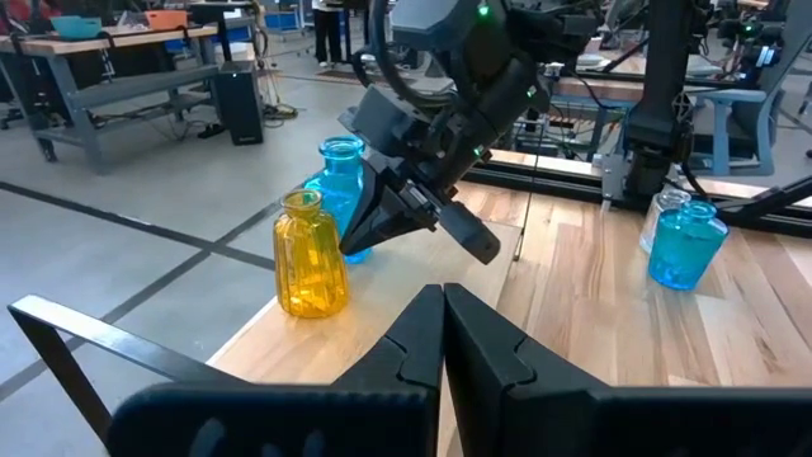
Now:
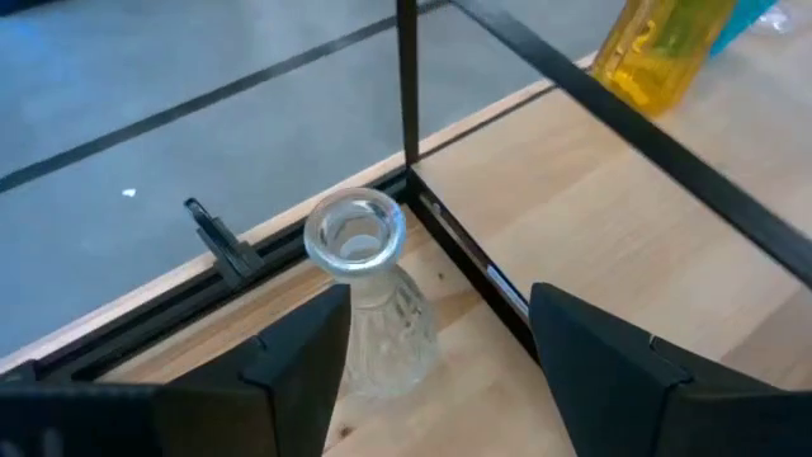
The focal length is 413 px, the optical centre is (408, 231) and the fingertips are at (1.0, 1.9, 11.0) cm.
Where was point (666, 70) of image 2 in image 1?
[331, 278]
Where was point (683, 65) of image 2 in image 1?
[338, 272]
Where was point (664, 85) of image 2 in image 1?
[335, 288]
